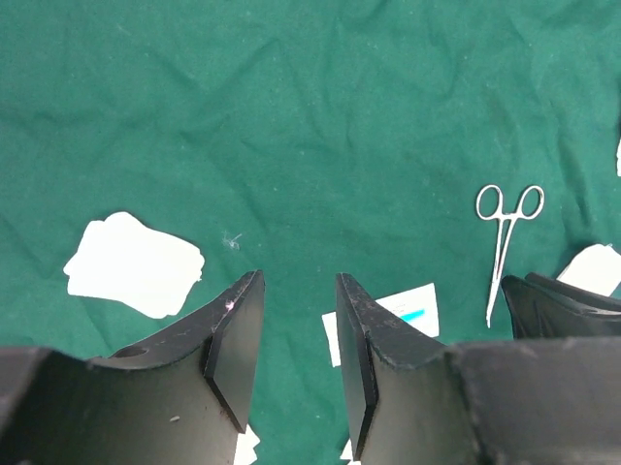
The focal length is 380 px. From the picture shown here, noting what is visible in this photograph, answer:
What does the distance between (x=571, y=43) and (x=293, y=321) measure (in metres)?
0.294

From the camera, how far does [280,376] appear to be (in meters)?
0.294

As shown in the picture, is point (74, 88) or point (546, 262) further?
point (546, 262)

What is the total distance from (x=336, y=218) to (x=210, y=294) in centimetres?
10.3

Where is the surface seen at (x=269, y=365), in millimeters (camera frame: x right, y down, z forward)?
(-34, 97, 289)

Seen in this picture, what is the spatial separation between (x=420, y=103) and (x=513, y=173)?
0.100m

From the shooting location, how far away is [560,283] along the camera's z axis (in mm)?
278

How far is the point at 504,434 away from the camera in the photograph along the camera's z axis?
0.029 metres

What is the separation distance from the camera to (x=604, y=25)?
282mm

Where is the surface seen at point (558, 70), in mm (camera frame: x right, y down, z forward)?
(185, -127, 284)

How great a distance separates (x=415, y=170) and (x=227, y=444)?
23.1cm

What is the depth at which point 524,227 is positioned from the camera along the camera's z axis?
0.315m

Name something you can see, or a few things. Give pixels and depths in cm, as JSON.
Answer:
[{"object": "forceps", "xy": [504, 252], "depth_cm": 31.5}, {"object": "packet", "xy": [408, 310], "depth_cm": 30.5}, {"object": "drape", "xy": [340, 97], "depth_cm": 25.0}]

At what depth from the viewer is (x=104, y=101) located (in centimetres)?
21.8

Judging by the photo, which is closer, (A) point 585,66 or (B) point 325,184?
(B) point 325,184

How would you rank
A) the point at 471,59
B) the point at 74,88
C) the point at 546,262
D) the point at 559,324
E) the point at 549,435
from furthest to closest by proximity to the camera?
the point at 546,262 → the point at 471,59 → the point at 559,324 → the point at 74,88 → the point at 549,435

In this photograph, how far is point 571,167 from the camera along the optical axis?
31.0 centimetres

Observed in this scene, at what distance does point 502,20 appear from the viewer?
263 millimetres
